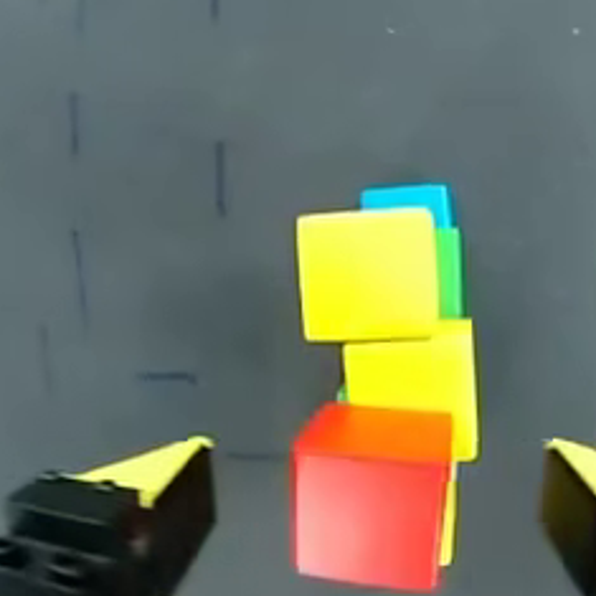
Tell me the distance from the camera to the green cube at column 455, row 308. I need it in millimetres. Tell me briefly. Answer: Roughly 153 mm.
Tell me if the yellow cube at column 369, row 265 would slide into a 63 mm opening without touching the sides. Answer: yes
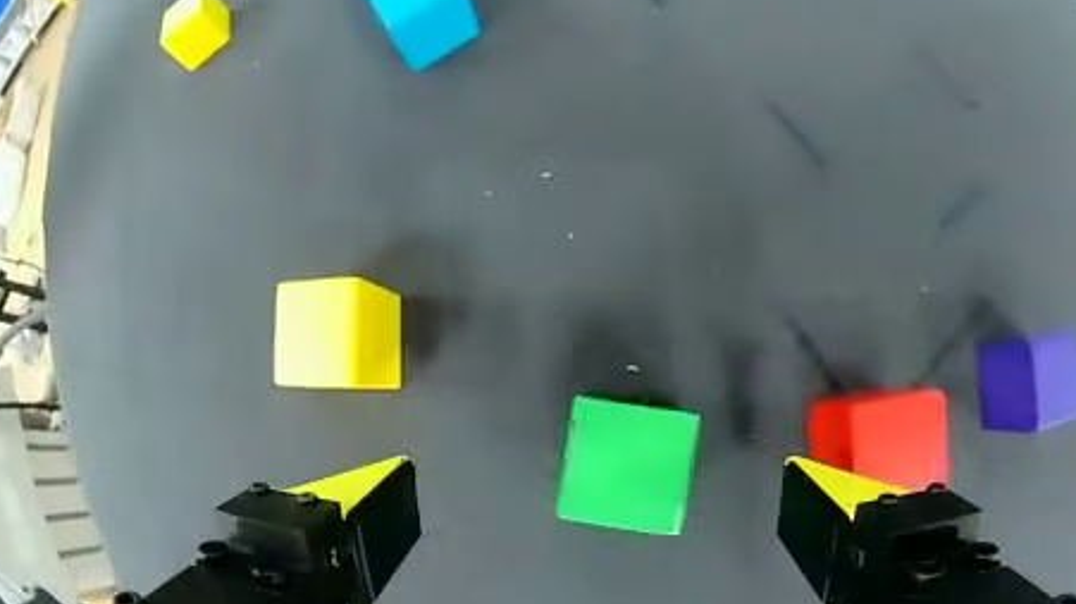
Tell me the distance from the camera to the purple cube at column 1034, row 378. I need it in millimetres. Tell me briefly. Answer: Roughly 113 mm.
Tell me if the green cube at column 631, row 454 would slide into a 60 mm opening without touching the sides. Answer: yes
